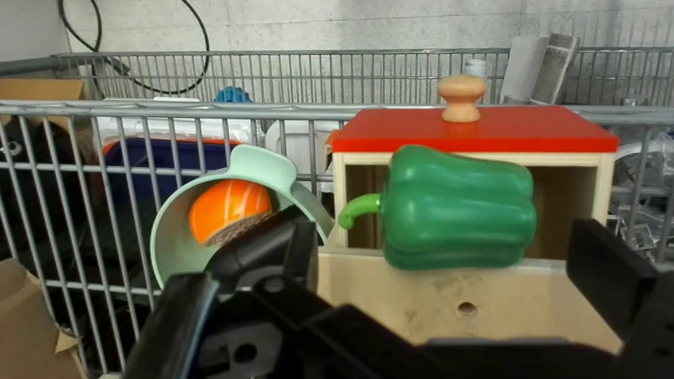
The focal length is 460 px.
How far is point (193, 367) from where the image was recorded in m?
0.09

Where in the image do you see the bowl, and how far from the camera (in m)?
(176, 233), 0.304 m

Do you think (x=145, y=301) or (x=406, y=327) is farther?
(x=145, y=301)

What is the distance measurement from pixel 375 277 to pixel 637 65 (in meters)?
0.79

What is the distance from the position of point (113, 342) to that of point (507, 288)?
0.36m

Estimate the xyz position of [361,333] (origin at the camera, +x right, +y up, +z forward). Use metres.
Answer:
(0.005, -0.028, 0.089)

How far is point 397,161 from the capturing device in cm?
17.2

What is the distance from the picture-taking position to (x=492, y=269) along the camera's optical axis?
0.606ft

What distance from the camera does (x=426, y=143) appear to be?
0.617 feet

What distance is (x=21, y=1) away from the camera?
97.0 centimetres

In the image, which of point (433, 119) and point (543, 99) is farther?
point (543, 99)

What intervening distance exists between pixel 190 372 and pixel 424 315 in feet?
0.42

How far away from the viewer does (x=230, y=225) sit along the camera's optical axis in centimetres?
28.4

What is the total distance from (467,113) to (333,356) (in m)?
0.15

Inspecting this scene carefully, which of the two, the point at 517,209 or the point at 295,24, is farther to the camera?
the point at 295,24

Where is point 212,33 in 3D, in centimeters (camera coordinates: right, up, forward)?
(-26.5, 33.6, 101.4)

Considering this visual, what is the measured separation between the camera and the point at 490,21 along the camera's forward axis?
2.901ft

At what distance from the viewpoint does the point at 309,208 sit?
10.25 inches
